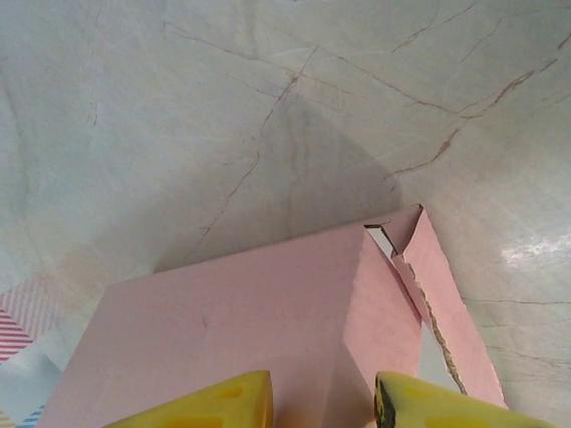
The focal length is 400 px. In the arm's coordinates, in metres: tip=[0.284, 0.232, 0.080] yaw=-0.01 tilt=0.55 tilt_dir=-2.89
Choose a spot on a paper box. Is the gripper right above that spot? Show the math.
Paper box: at (324, 310)
Spot straight below the gripper: (322, 391)
Gap right in the picture ≈ -0.013 m
Gap up in the picture ≈ 0.001 m
Picture right, in the arm's axes = (cos(yaw), sin(yaw)) = (cos(-0.01), sin(-0.01)) = (1.000, -0.010)
Picture up, in the arm's axes = (-sin(yaw), cos(yaw)) = (0.010, 1.000)
Move = gap right × picture right + gap up × picture up = -0.013 × (1.000, -0.010) + 0.001 × (0.010, 1.000) = (-0.013, 0.001) m
Target = tip + move = (0.284, 0.232) + (-0.013, 0.001) = (0.271, 0.233) m
Length of the move = √((-0.013)² + 0.001²) = 0.013 m
Lined up (within 0.02 m)? 0.013 < 0.02, so yes
